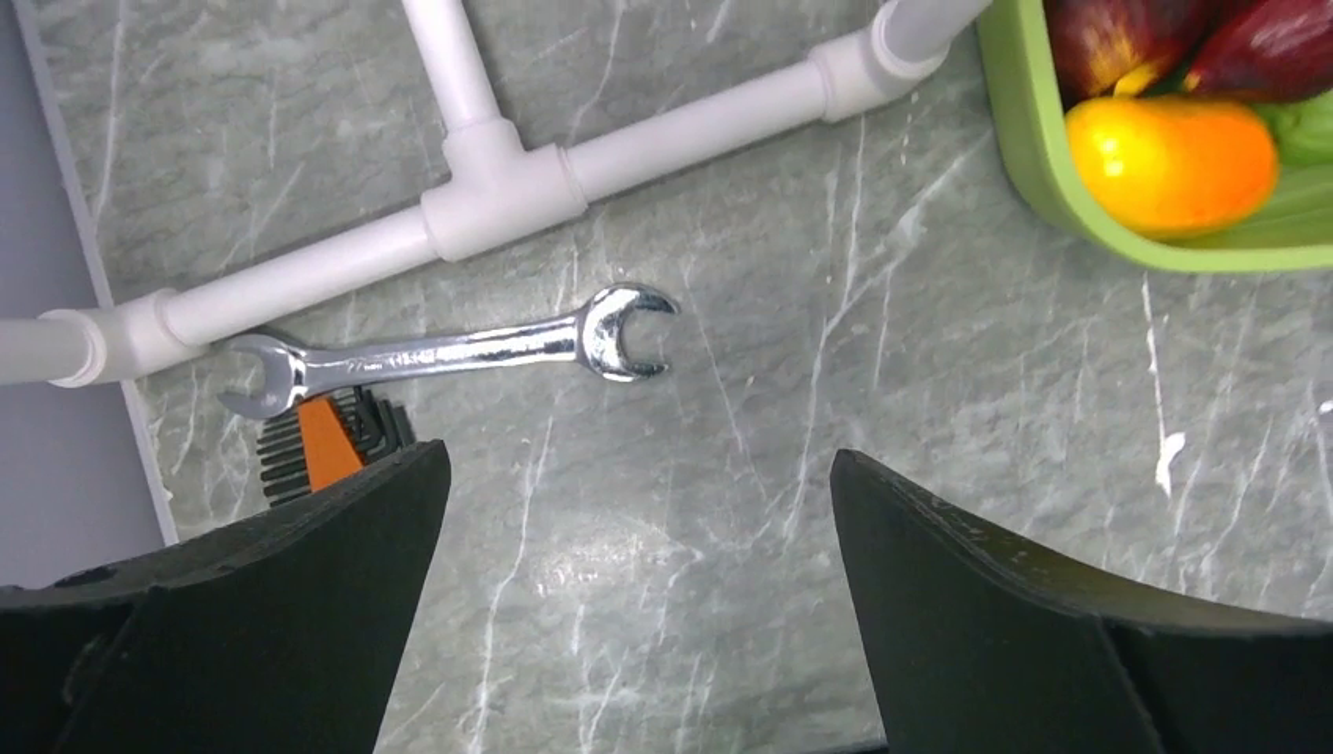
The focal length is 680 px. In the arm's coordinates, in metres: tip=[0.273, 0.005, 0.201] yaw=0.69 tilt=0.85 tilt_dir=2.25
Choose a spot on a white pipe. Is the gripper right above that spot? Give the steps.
White pipe: at (43, 344)
Going straight down, the gripper lands at: (647, 400)
Offset right in the image: about -0.242 m
Offset up in the image: about 0.024 m
Image right, in the arm's axes = (cos(yaw), sin(yaw)) = (cos(0.69), sin(0.69)) = (0.771, 0.637)
Image up, in the arm's axes = (-sin(yaw), cos(yaw)) = (-0.637, 0.771)
Move = offset right * image right + offset up * image up = -0.242 * (0.771, 0.637) + 0.024 * (-0.637, 0.771) = (-0.202, -0.136) m
Target = tip + move = (0.273, 0.005) + (-0.202, -0.136) = (0.071, -0.131) m
Distance to move = sqrt((-0.202)^2 + (-0.136)^2) = 0.244 m
Lined up (within 0.02 m)? 0.244 >= 0.02, so no
